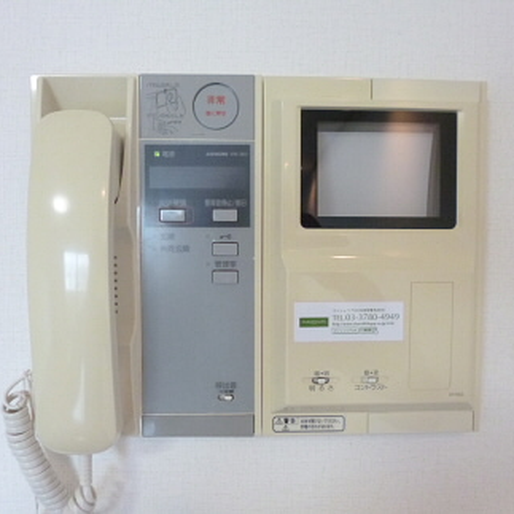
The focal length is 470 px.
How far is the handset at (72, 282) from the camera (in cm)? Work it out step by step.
Endpoints: (72, 111), (72, 455)
Real span ≈ 21.1 cm
Span in the image = 455 − 111 = 344 px
Depth = focal length × real span / span in the image = 470 × 21.1 / 344 = 28.8 cm
